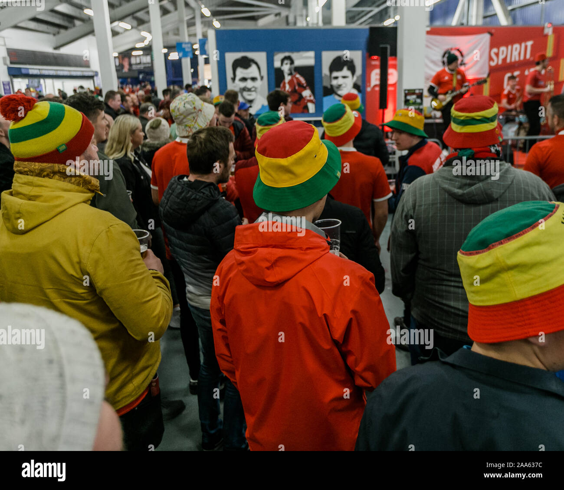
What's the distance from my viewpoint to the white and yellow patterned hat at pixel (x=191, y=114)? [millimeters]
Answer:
About 3801 millimeters from the camera.
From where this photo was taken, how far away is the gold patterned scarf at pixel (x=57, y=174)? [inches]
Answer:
It's about 84.7 inches away.
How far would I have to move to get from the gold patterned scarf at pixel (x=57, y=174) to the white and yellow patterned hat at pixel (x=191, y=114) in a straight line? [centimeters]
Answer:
That's roughly 175.3 centimeters.
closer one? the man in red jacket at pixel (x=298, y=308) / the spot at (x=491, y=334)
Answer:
The spot at (x=491, y=334) sits closer.
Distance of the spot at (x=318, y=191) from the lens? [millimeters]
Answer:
2131 millimeters or so.
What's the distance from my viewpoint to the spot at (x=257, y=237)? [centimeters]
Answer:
Roughly 200.3 centimeters from the viewpoint.
